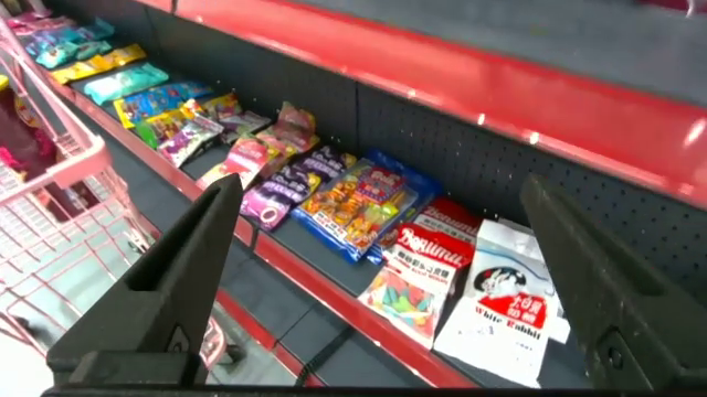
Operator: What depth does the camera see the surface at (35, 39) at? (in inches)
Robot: 51.8 inches
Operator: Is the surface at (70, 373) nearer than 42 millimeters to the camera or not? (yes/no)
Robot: no
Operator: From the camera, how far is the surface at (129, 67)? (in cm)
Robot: 117.3 centimeters
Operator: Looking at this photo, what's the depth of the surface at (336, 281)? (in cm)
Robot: 58.8 centimeters
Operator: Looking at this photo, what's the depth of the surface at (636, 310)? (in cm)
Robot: 7.3 centimeters
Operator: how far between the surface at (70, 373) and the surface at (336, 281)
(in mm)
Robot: 535 millimeters
